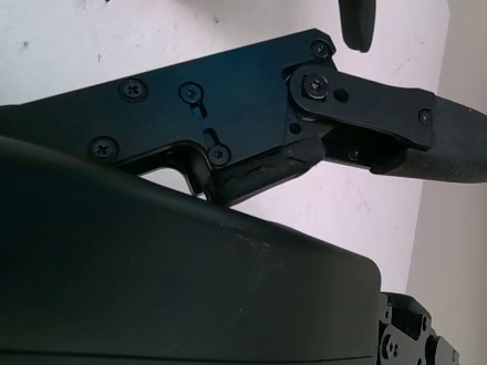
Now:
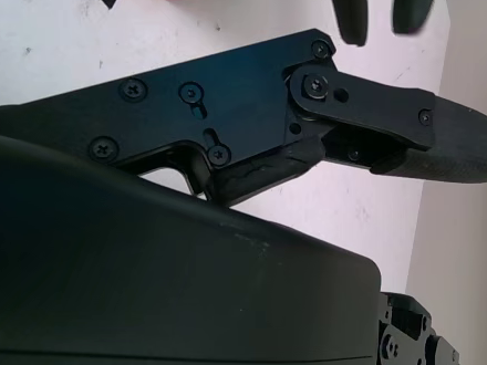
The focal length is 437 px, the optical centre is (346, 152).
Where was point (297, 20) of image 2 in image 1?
[297, 14]
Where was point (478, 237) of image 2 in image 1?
[479, 228]
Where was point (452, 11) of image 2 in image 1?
[451, 2]
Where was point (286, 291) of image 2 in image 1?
on the gripper
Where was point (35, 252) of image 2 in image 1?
on the gripper
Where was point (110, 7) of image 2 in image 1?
[107, 0]
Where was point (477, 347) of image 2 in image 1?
[479, 338]
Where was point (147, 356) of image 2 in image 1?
on the gripper
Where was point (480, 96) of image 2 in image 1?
[480, 87]
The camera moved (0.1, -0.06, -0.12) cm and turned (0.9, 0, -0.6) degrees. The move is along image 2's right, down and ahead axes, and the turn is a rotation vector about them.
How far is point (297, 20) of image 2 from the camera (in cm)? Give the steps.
In image 1: (297, 14)
Lens distortion: small
Without the rotation = (297, 14) rotated by (-0.9, 0, 0.6) degrees = (299, 21)
Shift in x = 299 - 297 = 2 px, too small to triangulate
Estimated depth ~ 36.1 cm
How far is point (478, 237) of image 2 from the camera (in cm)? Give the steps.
In image 1: (479, 228)
Lens distortion: small
Without the rotation = (479, 228) rotated by (-0.9, 0, 0.6) degrees = (479, 236)
Shift in x = 479 - 478 = 1 px, too small to triangulate
Estimated depth ~ 60.9 cm
